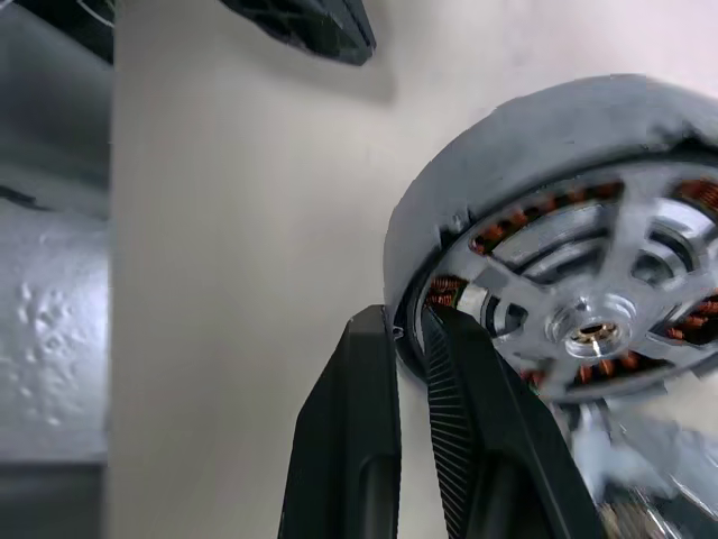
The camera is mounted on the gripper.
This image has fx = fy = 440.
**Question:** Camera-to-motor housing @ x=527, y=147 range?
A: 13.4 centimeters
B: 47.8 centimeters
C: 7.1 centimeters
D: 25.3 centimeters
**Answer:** C

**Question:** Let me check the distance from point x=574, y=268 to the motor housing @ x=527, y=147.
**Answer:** 2.8 centimeters

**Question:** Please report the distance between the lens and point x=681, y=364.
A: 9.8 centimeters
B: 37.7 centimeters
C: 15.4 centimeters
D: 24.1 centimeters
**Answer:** A

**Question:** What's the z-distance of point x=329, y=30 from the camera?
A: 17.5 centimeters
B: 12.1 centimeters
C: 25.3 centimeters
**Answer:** B

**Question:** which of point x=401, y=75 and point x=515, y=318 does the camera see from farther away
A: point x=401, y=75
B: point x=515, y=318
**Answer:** A

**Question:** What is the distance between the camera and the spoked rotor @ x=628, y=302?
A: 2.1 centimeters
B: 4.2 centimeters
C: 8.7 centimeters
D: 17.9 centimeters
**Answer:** C

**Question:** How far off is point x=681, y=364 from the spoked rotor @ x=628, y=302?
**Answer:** 2.7 centimeters

